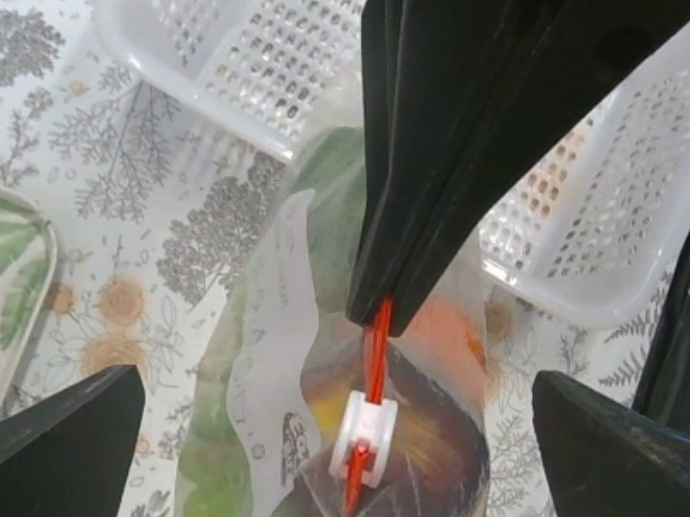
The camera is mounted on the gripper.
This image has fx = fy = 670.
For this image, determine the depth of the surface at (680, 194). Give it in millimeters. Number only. 391
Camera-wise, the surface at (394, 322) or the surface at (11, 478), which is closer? surface at (11, 478)
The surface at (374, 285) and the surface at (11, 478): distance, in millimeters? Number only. 81
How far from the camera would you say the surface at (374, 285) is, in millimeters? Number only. 147
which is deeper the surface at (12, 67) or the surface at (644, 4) surface at (12, 67)
